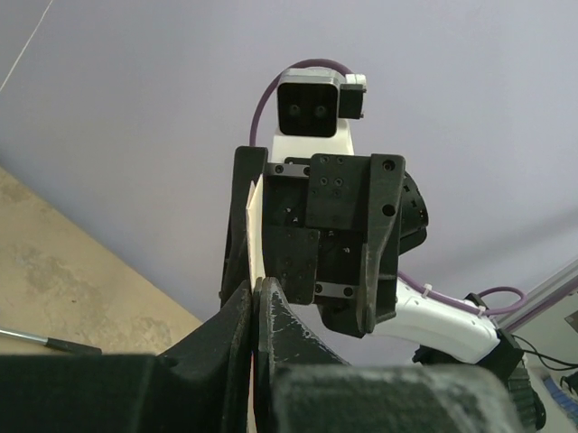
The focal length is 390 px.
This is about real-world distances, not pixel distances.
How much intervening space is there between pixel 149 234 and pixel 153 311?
6.22 inches

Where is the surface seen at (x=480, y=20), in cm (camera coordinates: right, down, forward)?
(30.7, -31.5, 62.4)

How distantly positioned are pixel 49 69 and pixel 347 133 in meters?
0.67

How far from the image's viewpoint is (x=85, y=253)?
71.5 cm

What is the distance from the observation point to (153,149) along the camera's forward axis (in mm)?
731

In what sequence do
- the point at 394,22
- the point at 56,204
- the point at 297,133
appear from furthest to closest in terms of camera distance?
the point at 56,204 > the point at 394,22 > the point at 297,133

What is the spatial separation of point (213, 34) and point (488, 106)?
48.6 cm

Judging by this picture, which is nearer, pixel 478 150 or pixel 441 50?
pixel 441 50

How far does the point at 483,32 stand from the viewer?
629mm

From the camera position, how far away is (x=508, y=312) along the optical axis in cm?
78.9

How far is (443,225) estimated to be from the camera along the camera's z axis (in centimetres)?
74.9

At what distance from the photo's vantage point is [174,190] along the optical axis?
2.483ft

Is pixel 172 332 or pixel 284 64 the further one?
pixel 172 332

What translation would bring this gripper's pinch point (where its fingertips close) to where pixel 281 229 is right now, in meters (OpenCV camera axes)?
(0.006, -0.017, 0.115)

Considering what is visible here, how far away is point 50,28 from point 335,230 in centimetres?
70.1

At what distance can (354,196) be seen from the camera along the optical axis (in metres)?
0.26

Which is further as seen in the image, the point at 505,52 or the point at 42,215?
the point at 42,215

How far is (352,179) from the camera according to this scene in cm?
25.9

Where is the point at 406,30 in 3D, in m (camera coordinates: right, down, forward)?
(0.192, -0.304, 0.635)

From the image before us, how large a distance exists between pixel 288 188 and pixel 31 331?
19.03 inches

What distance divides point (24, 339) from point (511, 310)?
0.85 m

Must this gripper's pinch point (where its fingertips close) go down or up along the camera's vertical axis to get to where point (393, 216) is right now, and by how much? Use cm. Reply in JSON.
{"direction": "up", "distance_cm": 2.6}

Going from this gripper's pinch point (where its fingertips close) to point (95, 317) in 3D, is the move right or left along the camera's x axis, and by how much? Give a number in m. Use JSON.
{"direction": "left", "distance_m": 0.311}

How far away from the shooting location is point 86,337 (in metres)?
0.59

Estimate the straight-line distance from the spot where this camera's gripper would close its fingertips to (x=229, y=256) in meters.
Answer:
0.08

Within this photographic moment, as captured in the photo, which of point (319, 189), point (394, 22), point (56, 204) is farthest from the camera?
point (56, 204)

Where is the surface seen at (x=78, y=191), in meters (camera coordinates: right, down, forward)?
(-0.423, -0.050, 0.766)
